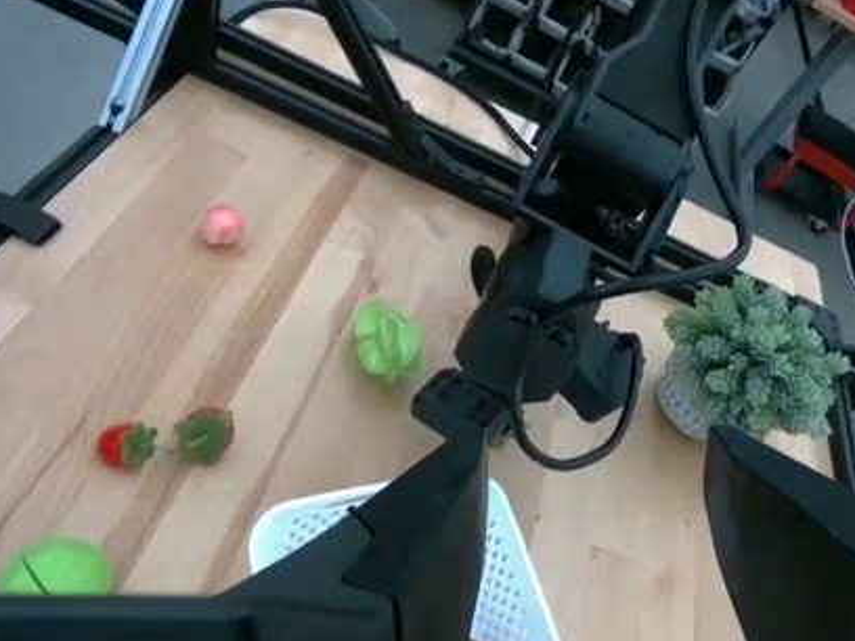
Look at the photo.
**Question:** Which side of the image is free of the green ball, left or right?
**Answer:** right

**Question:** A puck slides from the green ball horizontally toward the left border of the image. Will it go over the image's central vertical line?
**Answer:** no

